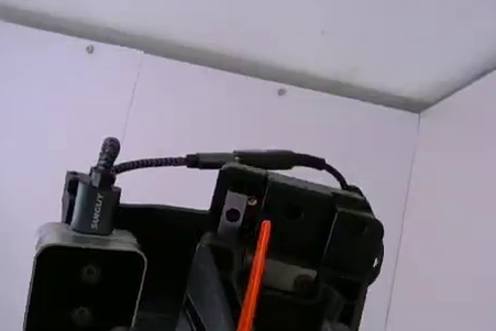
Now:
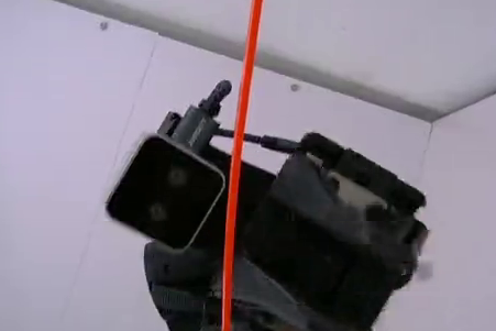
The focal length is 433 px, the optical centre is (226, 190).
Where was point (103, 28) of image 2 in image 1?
[90, 52]
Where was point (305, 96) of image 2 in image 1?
[291, 100]
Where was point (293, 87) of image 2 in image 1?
[280, 92]
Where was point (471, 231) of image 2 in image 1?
[464, 217]
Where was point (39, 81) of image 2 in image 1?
[31, 110]
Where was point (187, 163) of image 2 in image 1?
moved
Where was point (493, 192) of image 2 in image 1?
[481, 178]
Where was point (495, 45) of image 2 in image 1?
[469, 35]
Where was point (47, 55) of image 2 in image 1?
[37, 83]
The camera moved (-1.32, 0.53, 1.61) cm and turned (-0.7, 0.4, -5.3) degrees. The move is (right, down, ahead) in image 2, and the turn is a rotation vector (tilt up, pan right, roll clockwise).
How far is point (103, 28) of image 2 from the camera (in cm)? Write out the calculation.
In image 1: (90, 52)
Lens distortion: small
With the camera's turn undone = (90, 52) rotated by (0.7, -0.4, 5.3) degrees = (100, 34)
Shift in y = 34 - 28 = 6 px, too small to triangulate
Estimated depth ≈ 87.6 cm
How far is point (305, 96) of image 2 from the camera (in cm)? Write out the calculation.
In image 1: (291, 100)
Lens distortion: small
With the camera's turn undone = (291, 100) rotated by (0.7, -0.4, 5.3) degrees = (296, 101)
Shift in x = 296 - 305 = -9 px, too small to triangulate
Estimated depth ≈ 89.2 cm
